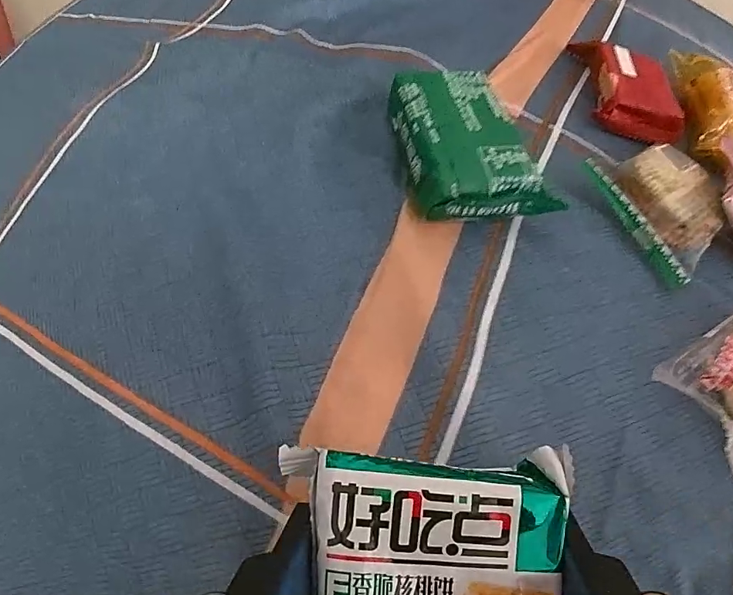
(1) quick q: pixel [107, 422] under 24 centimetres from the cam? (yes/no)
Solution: yes
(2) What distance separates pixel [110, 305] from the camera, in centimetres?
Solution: 16.1 centimetres
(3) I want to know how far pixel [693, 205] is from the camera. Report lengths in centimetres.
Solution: 16.6 centimetres
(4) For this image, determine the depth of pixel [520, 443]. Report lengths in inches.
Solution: 5.5 inches
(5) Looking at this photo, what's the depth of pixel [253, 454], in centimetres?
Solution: 13.7 centimetres
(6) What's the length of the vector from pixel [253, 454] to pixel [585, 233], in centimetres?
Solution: 15.0 centimetres
